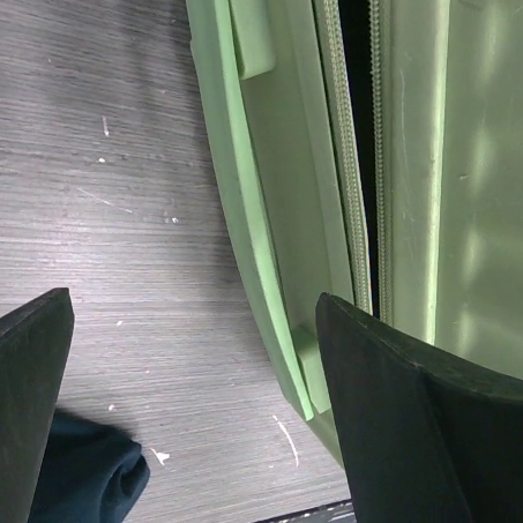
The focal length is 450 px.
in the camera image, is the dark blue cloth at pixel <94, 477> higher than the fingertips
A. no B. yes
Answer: A
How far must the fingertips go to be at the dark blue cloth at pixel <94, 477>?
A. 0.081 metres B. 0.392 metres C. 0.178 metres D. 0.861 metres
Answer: C
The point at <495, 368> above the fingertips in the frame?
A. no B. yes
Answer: A
